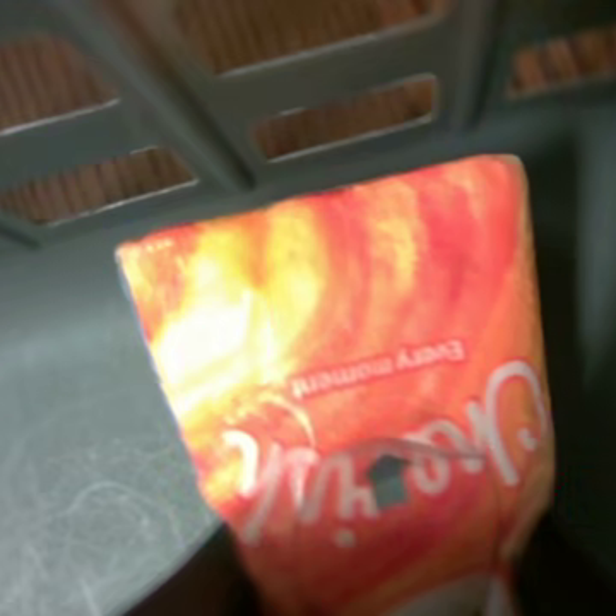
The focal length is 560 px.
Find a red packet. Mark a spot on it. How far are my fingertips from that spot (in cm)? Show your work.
Where the fingertips would meet: pixel (374, 505), depth ≈ 9.5 cm
Red packet: pixel (339, 305), depth ≈ 6.8 cm
Ahead = object depth - fingertip depth = 6.8 - 9.5 = -2.7 cm
Right of the fingertips ≈ -0.4 cm
Down from the fingertips ≈ -3.4 cm
Total distance = √(ahead² + right² + down²) = √((-2.7)² + (-0.4)² + (-3.4)²) = 4.4 cm
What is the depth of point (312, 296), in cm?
6.7
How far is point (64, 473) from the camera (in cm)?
9.7
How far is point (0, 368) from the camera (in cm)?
9.8
